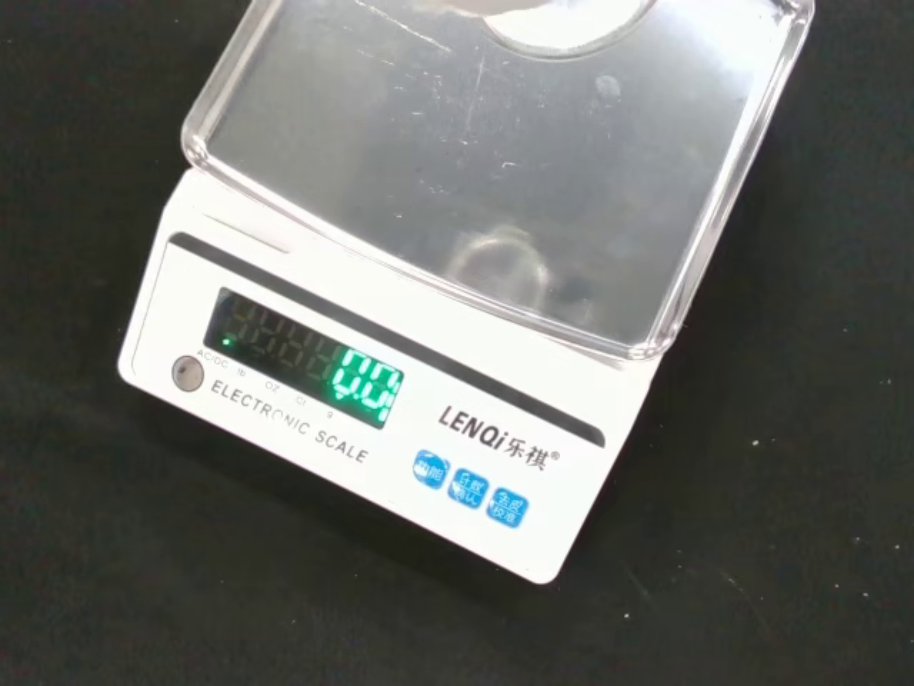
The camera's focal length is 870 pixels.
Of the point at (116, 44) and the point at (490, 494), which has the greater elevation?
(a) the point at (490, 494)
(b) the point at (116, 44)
a

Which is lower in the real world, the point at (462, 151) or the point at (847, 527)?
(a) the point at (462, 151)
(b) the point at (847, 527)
b

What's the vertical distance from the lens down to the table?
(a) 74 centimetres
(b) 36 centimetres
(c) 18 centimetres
b

